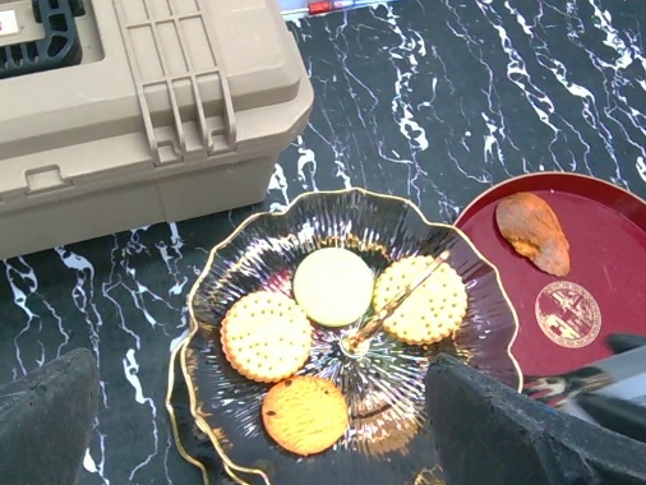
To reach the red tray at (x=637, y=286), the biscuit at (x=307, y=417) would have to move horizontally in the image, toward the right.
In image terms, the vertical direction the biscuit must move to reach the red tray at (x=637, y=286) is up.
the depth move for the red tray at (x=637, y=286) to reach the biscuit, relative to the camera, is closer
